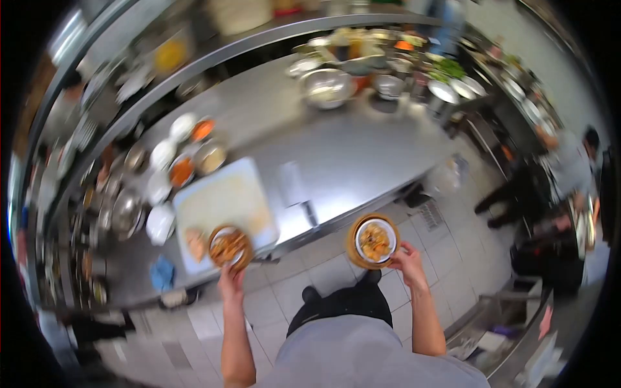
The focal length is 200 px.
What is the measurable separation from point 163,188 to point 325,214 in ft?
2.200

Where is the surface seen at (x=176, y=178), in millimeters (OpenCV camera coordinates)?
(-553, -69, 667)

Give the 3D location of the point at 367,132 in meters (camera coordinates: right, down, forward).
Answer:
(0.233, -0.271, 0.798)

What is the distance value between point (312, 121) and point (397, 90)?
0.446 metres

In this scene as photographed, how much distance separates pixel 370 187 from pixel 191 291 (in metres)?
1.249

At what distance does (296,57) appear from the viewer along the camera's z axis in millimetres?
921

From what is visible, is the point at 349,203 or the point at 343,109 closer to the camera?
the point at 349,203

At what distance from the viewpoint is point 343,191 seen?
72.0 centimetres

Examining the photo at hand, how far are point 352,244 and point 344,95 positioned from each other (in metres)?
0.638

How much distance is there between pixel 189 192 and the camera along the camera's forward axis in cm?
67.0

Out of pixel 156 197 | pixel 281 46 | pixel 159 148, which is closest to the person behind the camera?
pixel 156 197

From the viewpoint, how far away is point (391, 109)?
803mm

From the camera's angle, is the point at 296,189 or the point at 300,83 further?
the point at 300,83

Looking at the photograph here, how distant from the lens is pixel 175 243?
2.006ft

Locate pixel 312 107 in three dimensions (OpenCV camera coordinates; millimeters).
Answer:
(-1, -386, 818)

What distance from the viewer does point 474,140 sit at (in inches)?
51.28

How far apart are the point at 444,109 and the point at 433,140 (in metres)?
0.185

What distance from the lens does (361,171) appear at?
0.760m

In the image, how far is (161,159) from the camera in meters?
0.701

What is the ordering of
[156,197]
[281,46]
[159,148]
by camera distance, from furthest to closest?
1. [281,46]
2. [159,148]
3. [156,197]

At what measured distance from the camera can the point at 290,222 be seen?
64.6 centimetres

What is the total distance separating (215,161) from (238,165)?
0.304 ft

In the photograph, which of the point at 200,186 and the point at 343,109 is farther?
the point at 343,109
